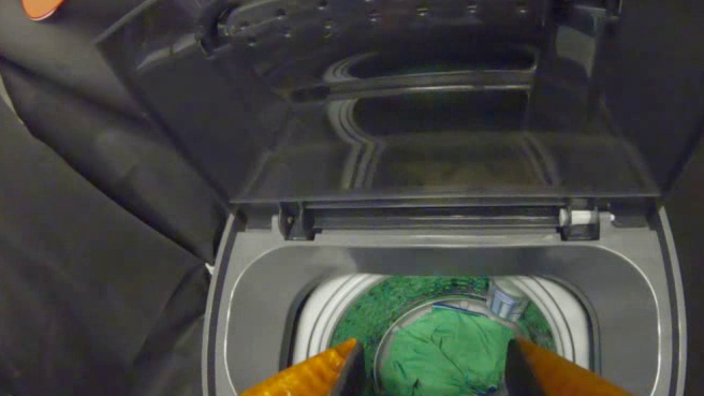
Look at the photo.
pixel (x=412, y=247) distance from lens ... 0.221 metres.
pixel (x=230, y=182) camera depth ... 0.271 metres.
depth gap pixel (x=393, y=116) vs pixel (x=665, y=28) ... 0.097 metres.
